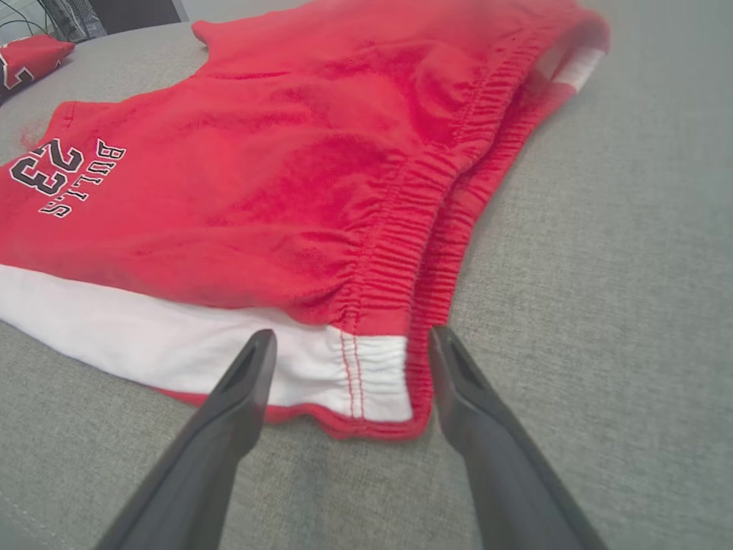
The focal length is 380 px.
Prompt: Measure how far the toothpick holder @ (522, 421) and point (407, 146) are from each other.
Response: no toothpick holder visible

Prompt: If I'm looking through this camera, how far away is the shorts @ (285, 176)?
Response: 14.9 cm

